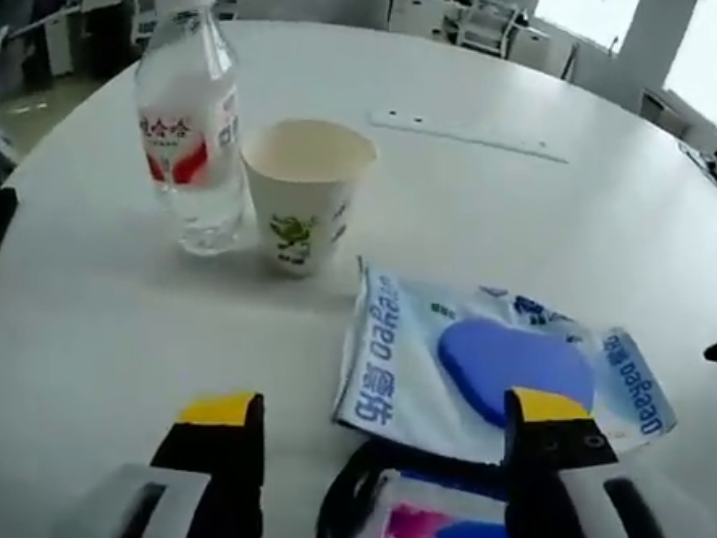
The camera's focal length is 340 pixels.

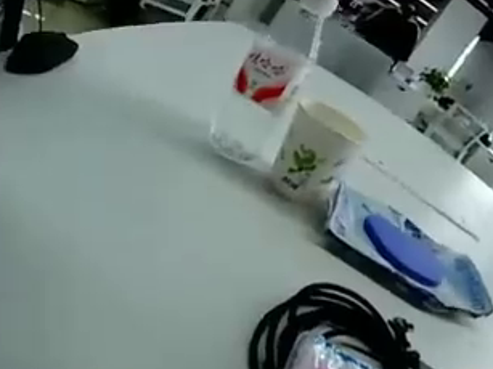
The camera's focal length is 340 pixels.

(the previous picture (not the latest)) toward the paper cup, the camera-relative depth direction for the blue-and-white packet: farther
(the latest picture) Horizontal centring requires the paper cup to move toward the left.
